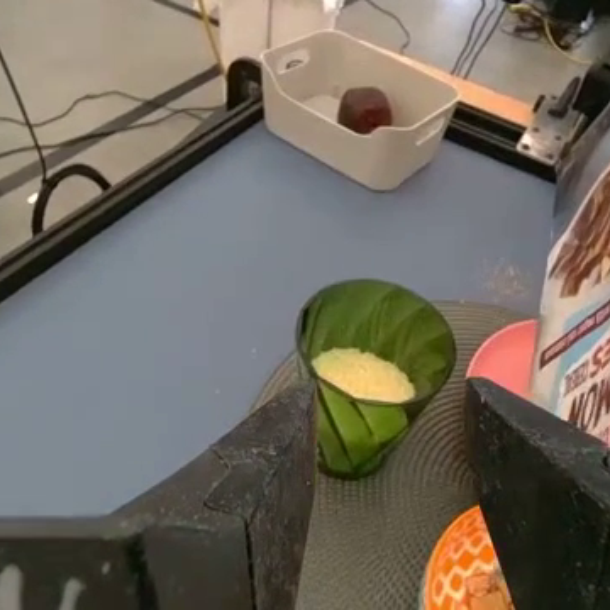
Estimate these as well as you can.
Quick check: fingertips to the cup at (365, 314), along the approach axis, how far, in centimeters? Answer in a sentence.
Moving straight along its axis, the tool tip reaches the level of the cup at (365, 314) after 23.2 cm.

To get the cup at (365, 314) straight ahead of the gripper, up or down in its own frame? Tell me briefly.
Move the gripper down.

